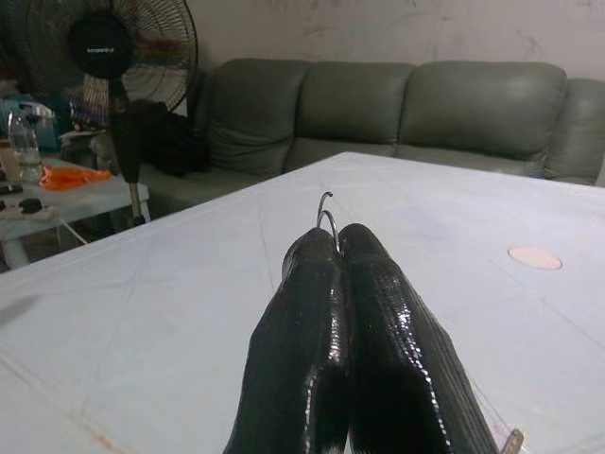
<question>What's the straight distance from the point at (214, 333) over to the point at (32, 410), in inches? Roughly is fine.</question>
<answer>Straight-line distance, the point at (214, 333) to the point at (32, 410): 4 in.</answer>
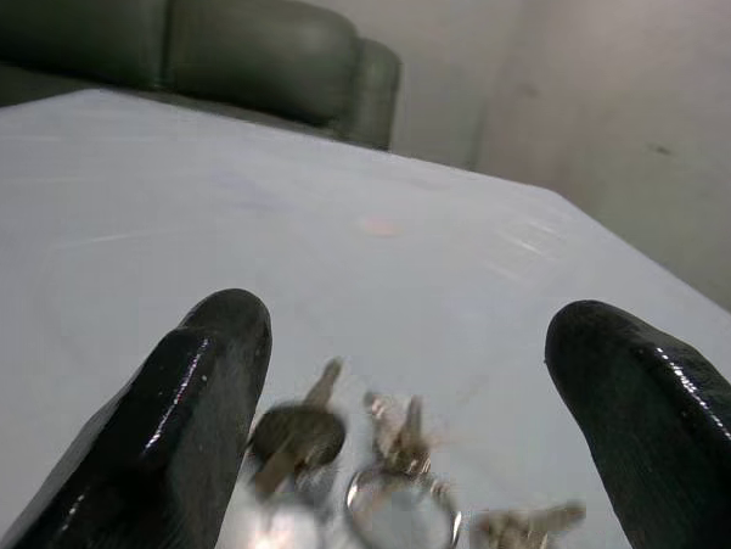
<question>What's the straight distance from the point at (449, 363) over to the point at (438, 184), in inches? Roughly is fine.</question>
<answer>Straight-line distance, the point at (449, 363) to the point at (438, 184): 21 in.</answer>
